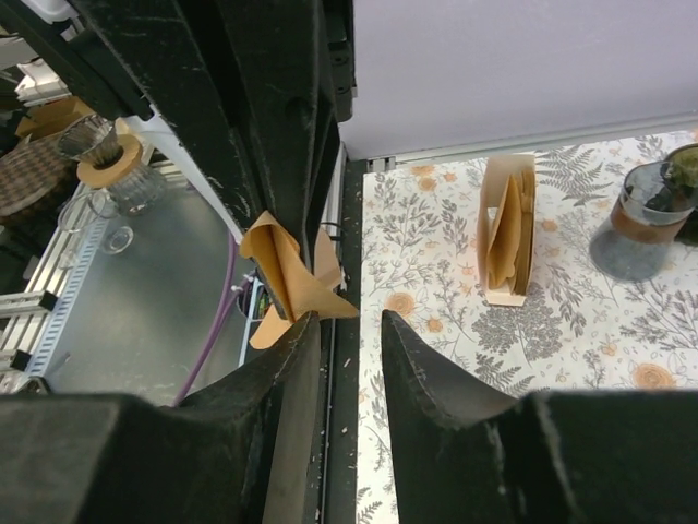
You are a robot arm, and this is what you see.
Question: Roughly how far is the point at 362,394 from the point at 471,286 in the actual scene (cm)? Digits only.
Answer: 20.5

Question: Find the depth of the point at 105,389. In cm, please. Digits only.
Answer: 62.3

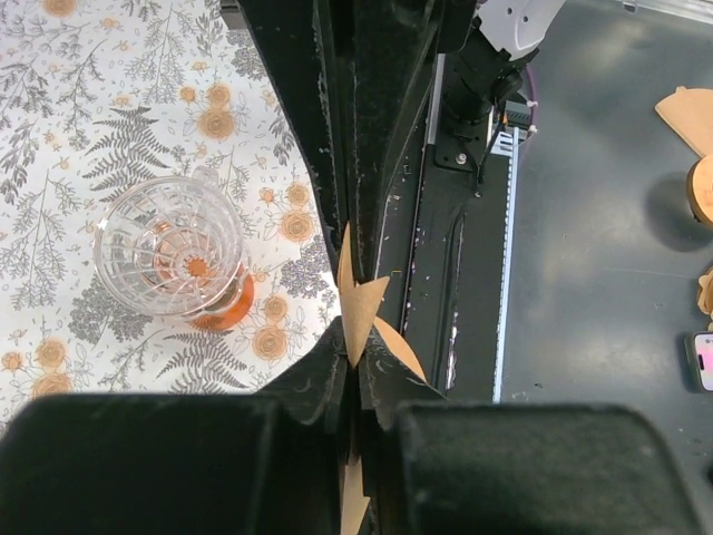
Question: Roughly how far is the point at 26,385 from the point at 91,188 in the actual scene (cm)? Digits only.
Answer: 23.3

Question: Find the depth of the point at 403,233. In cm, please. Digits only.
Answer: 56.3

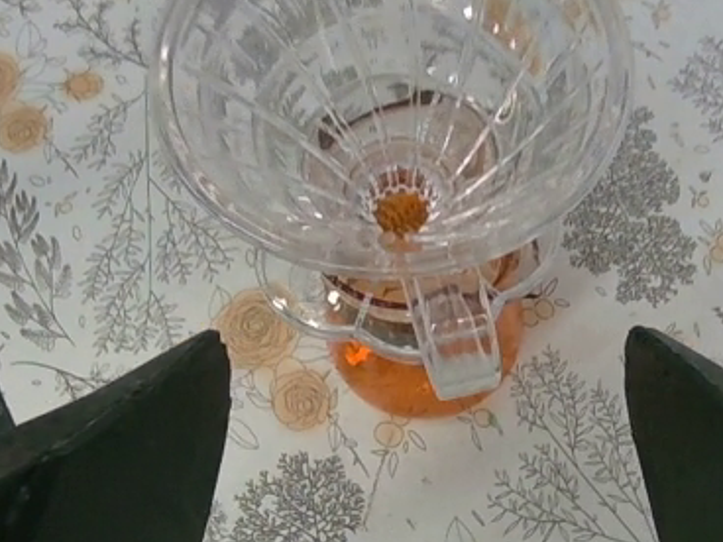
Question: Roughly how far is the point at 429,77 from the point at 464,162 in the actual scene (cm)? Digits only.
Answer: 2.7

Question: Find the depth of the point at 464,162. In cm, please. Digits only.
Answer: 22.3

